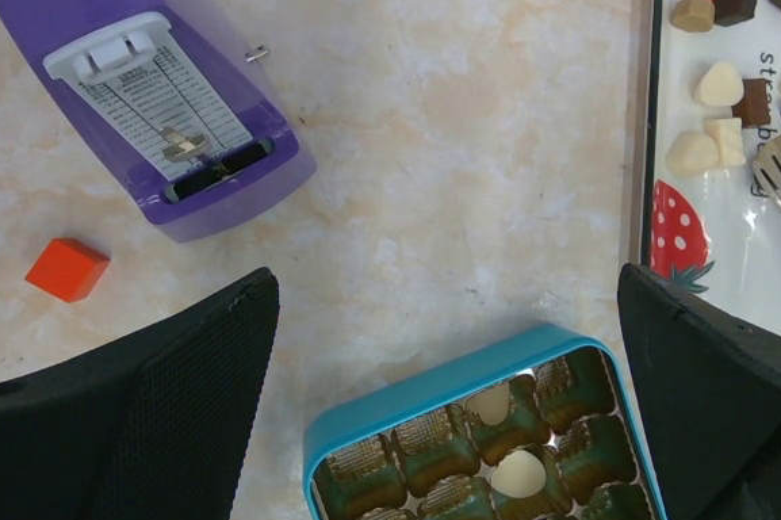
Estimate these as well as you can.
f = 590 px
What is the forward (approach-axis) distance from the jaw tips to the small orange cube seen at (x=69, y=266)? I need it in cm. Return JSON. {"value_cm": 8.7}
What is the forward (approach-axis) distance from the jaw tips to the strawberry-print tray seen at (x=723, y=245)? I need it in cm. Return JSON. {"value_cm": 16.4}
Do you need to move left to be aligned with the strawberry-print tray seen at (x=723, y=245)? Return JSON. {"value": false}
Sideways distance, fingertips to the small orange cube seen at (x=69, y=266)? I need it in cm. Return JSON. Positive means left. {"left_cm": 19.6}
